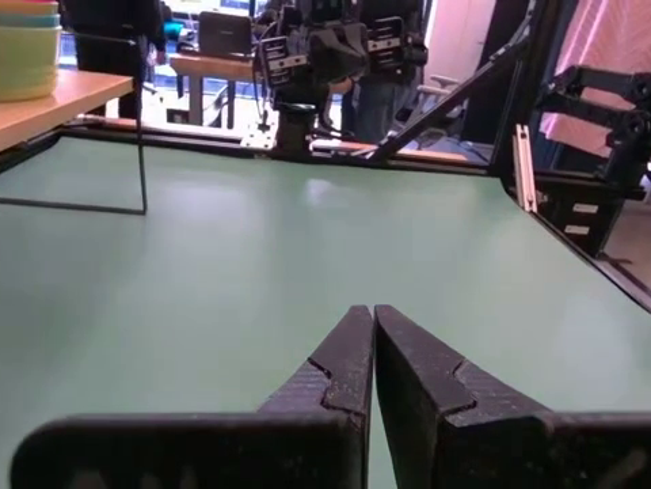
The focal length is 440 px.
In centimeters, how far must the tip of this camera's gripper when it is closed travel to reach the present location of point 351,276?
32.2

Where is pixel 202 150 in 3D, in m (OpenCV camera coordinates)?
(-0.203, -0.156, 0.729)

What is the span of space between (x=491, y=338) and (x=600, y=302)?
0.163 meters

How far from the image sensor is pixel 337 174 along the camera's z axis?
0.711m

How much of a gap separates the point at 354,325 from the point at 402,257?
15.56 inches

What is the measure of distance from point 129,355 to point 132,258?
13.3 centimetres

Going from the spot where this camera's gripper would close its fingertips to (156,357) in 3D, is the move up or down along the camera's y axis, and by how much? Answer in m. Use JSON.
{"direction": "down", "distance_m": 0.058}

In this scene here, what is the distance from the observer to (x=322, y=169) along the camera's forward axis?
2.372ft

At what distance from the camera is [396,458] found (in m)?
0.082

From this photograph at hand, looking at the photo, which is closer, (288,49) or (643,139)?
(288,49)

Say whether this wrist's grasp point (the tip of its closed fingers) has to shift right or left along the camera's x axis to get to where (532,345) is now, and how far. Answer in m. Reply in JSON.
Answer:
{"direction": "right", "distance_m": 0.163}

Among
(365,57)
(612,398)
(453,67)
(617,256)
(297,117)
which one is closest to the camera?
(612,398)

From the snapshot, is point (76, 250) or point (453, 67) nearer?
point (76, 250)

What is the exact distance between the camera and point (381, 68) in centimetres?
56.1

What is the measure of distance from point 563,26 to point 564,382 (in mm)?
625

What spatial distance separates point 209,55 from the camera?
2.615 meters

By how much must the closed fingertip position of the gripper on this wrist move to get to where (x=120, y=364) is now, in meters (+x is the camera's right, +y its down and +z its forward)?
(-0.148, 0.060, 0.183)

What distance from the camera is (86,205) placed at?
0.488 m

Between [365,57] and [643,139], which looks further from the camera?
[643,139]

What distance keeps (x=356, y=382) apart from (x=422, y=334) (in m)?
0.025

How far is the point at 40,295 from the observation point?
34.6 centimetres

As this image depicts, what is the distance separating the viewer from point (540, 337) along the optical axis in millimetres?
378

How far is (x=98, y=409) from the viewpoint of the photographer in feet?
0.847

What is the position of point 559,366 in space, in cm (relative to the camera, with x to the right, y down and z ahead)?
(18.8, 9.7, 34.7)

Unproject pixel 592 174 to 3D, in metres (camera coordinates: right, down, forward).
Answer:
(0.516, -0.135, 0.841)

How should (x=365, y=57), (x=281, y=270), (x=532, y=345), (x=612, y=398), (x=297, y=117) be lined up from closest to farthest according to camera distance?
(x=612, y=398) → (x=532, y=345) → (x=281, y=270) → (x=365, y=57) → (x=297, y=117)

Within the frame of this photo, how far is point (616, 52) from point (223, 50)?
8.644 feet
